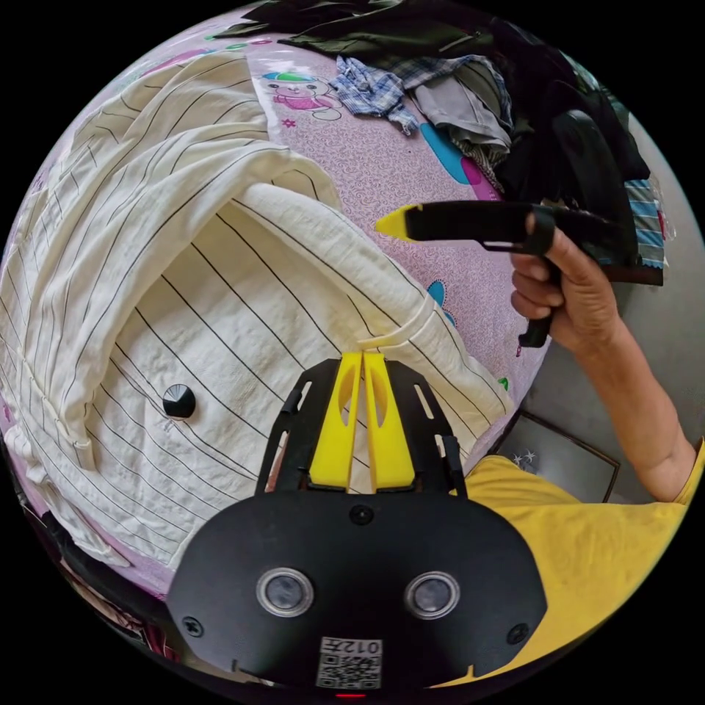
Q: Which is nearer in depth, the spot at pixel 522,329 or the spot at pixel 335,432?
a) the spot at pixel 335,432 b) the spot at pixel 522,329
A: a)
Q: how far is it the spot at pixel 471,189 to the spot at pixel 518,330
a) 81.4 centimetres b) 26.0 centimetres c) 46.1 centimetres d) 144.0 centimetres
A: b)
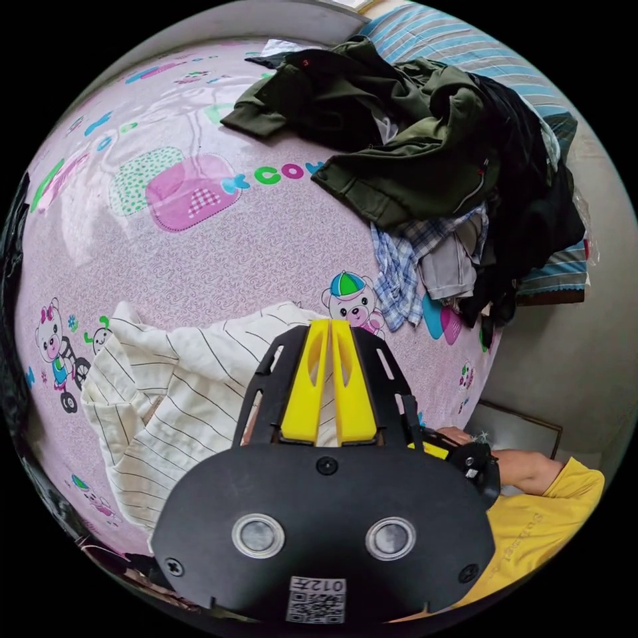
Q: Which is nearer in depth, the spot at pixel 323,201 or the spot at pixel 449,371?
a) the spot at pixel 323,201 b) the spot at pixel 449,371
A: a)
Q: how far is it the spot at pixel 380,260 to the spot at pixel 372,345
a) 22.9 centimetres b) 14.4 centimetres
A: a)
